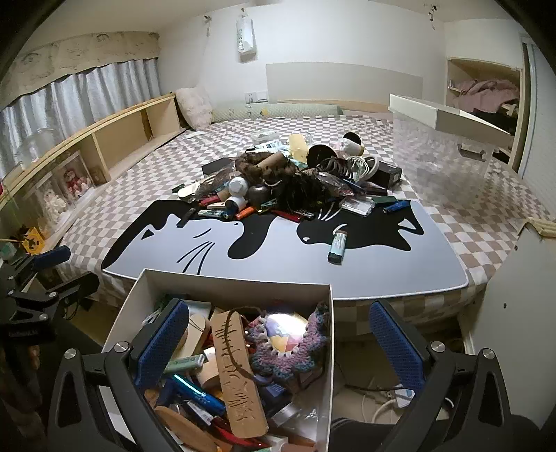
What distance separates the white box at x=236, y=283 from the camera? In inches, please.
11
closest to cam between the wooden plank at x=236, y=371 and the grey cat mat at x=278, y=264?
wooden plank
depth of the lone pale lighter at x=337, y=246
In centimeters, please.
37
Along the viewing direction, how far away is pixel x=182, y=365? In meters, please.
0.23
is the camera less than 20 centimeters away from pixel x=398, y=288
no
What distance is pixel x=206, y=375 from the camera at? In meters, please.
0.22
